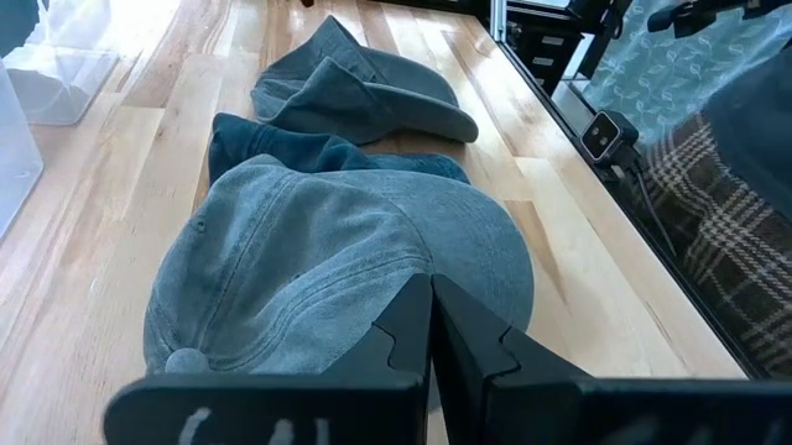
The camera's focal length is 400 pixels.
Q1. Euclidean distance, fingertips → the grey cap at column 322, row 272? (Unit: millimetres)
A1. 98 mm

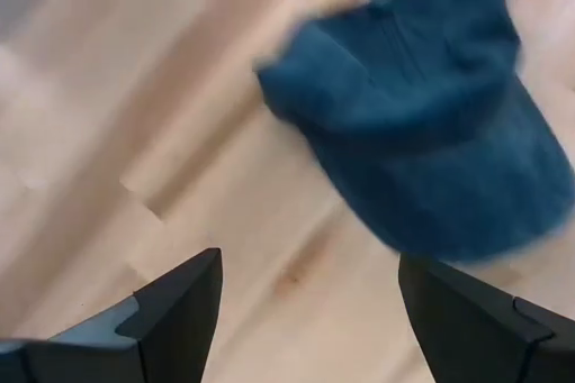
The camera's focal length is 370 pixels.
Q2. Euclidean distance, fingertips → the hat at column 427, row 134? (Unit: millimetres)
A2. 144 mm

